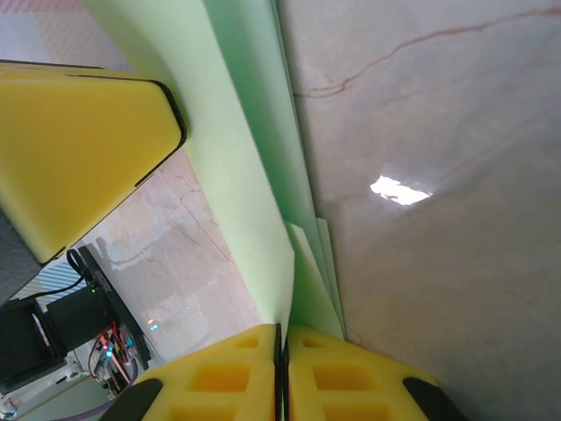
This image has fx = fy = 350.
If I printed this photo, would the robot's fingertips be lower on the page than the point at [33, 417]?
no
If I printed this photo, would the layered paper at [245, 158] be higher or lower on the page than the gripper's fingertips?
higher
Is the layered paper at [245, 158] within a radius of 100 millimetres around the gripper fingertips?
yes
